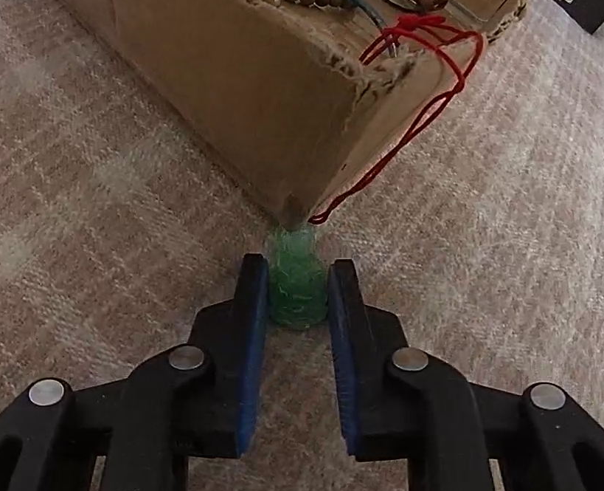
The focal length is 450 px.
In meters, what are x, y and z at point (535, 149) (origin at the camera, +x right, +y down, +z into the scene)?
(0.103, -0.038, 0.178)

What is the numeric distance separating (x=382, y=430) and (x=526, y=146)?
153mm

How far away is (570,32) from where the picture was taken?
263mm

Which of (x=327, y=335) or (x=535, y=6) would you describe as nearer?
(x=327, y=335)

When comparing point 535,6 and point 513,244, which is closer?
point 513,244

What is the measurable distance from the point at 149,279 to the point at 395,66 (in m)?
0.078

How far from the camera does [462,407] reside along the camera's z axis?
6.9cm

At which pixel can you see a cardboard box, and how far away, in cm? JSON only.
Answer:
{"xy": [220, 60], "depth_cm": 8.9}

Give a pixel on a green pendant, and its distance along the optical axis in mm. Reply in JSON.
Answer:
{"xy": [293, 287], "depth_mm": 117}

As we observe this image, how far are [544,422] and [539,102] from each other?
18.4cm

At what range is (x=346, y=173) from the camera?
10.4 centimetres

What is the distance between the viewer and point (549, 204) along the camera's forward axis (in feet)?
0.541

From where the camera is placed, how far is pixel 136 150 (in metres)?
0.124

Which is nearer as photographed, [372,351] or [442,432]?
[442,432]

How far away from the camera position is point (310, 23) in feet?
0.526

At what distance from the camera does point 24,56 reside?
12.3 centimetres

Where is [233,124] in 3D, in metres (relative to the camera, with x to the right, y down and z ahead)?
(-0.016, -0.029, 0.105)

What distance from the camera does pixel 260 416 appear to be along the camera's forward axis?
10.5 centimetres

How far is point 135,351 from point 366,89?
79mm
